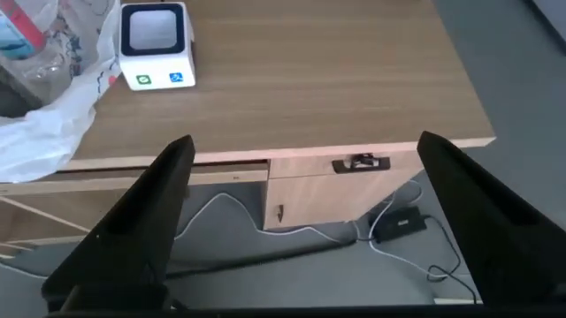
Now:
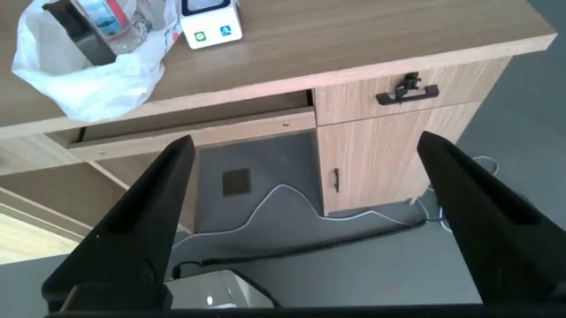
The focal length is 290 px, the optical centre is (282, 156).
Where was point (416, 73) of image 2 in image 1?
[372, 153]
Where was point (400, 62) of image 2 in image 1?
[358, 146]
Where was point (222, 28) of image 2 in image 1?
[172, 75]
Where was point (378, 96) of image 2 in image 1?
[333, 162]
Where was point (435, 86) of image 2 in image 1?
[388, 158]
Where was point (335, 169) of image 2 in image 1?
[280, 205]
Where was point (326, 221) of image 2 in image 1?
[264, 235]
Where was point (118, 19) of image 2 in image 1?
[29, 42]
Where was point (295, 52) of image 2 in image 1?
[255, 116]
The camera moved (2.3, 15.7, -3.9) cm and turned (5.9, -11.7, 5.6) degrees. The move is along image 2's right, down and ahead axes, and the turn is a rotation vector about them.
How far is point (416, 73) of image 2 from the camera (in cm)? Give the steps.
Match in image 1: (372, 153)
Lens distortion: small
With the camera's turn undone = (372, 153) rotated by (-5.9, 11.7, -5.6) degrees = (443, 171)
Disparity in y = 171 - 73 = 98 px
Pixels from centre = 171 - 156 = 15 px
Depth = (focal length * move down - pixels from centre * move ahead) / disparity = (290 * 15.7 - 15 * (-3.9)) / 98 = (4553 - (-58.5)) / 98 = 4611.5 / 98 = 47.1 cm
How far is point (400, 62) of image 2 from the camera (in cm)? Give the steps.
Match in image 1: (358, 146)
Lens distortion: small
With the camera's turn undone = (358, 146) rotated by (-5.9, 11.7, -5.6) degrees = (426, 165)
Disparity in y = 165 - 62 = 103 px
Pixels from centre = 165 - 156 = 9 px
Depth = (focal length * move down - pixels from centre * move ahead) / disparity = (290 * 15.7 - 9 * (-3.9)) / 103 = (4553 - (-35.1)) / 103 = 4588.1 / 103 = 44.5 cm
